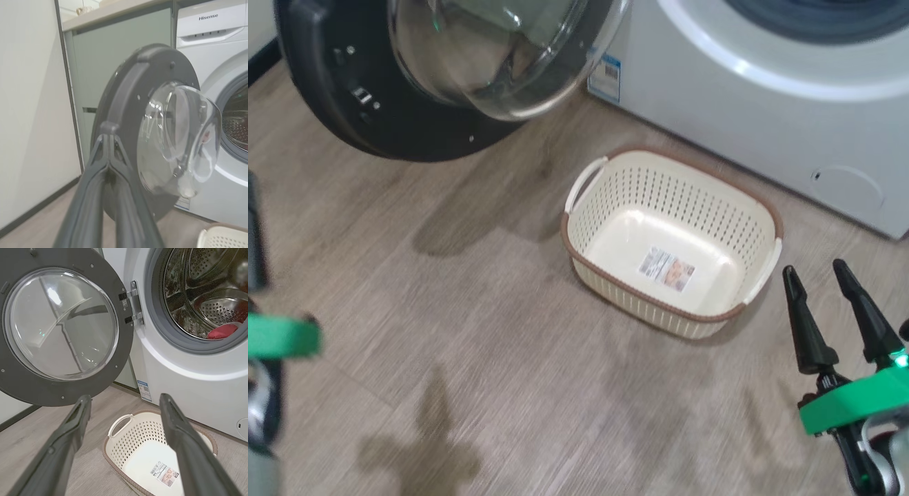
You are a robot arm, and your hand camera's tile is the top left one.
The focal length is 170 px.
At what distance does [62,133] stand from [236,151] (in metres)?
0.862

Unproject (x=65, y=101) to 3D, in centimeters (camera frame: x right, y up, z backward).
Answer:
(-34.8, 13.1, -99.2)

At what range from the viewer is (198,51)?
1.884 feet

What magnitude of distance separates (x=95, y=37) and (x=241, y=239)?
974 mm

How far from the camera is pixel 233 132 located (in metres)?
0.630

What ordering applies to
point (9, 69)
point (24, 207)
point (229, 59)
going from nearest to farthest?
point (229, 59) < point (9, 69) < point (24, 207)

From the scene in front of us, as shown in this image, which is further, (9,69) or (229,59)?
(9,69)

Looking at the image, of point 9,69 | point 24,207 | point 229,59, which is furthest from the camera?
point 24,207

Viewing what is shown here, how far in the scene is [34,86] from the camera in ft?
2.698

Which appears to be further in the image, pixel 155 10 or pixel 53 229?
pixel 53 229

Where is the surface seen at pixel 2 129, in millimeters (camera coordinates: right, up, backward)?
(-548, -26, -730)

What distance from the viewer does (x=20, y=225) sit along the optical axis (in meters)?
0.843

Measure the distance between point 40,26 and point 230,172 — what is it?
41.65 inches

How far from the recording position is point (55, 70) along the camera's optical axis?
2.957 ft

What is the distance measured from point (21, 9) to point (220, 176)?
1.097 metres

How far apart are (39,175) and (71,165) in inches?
8.88

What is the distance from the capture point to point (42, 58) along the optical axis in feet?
2.723

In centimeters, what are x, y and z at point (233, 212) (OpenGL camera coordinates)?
(43.8, -35.3, -70.2)

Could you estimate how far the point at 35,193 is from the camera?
929 mm

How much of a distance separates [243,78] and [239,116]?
129 millimetres

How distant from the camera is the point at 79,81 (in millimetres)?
944

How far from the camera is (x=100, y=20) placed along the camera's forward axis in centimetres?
73.7

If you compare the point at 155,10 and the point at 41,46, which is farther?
the point at 41,46
